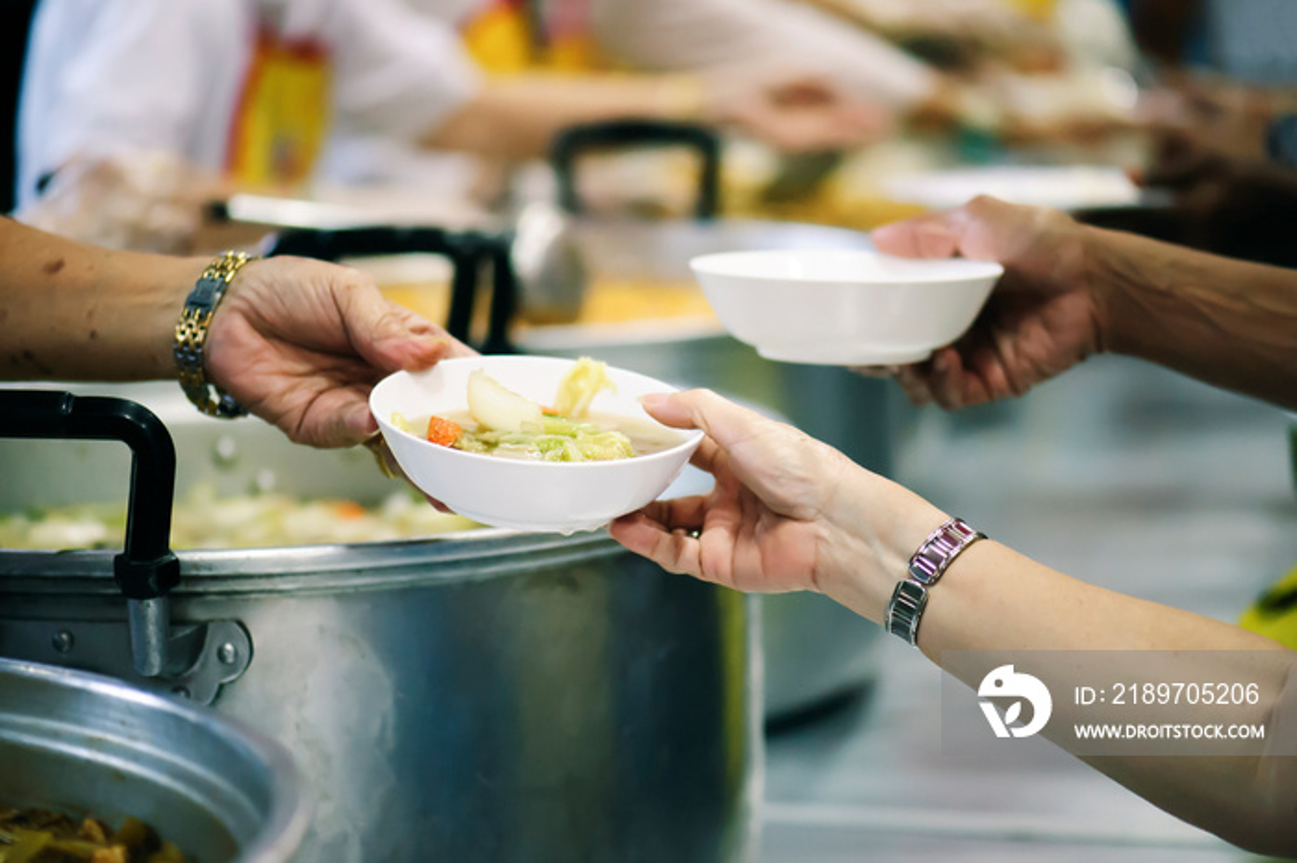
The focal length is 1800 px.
The vector from the silver watch seen at (925, 576) to the gold watch seen at (199, 336) has a length of 36.7 cm.
The pot handle seen at (417, 243) is at a depth of 104.4 cm.
The white ceramic bowl seen at (525, 478) appears at a camera distance of 70.5 cm.
The white ceramic bowl seen at (525, 478) and the spot at pixel (186, 273) sit about 28.0 cm from each other.
